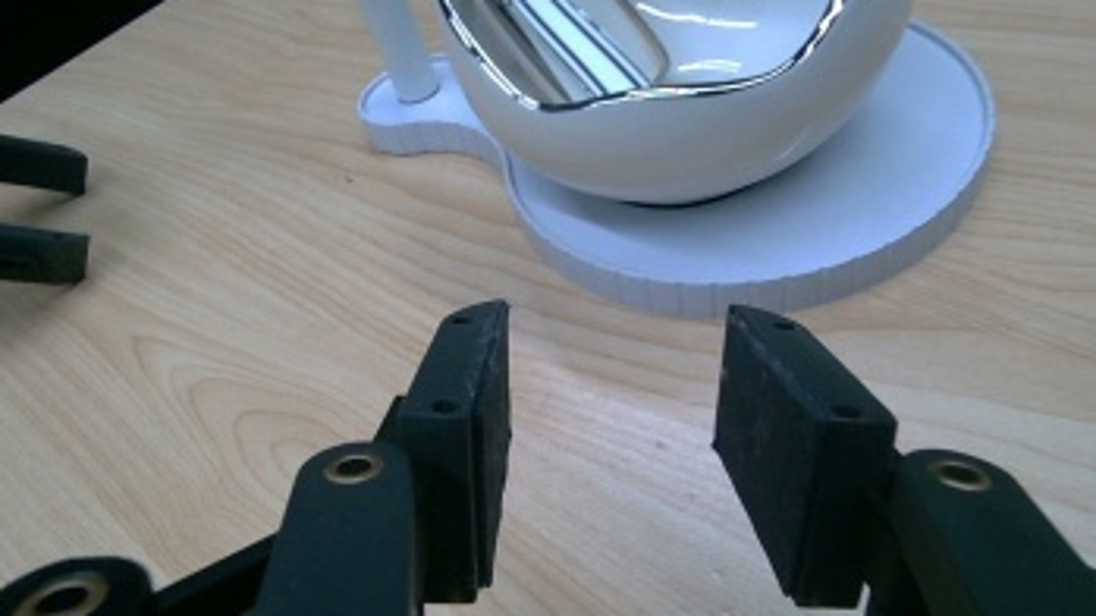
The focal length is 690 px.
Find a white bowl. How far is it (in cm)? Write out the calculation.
Location: (623, 61)
Edges: (460, 81), (871, 81)
Size in the image = 871 - 460 = 411 px
Real size ≈ 11.0 cm
Distance from the camera = focal length * real size / size in the image = 690 * 11.0 / 411 = 18.5 cm
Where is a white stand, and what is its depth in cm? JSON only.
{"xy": [777, 249], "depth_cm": 20.1}
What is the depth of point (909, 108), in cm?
22.8
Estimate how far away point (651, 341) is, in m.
0.21
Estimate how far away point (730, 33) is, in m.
0.23
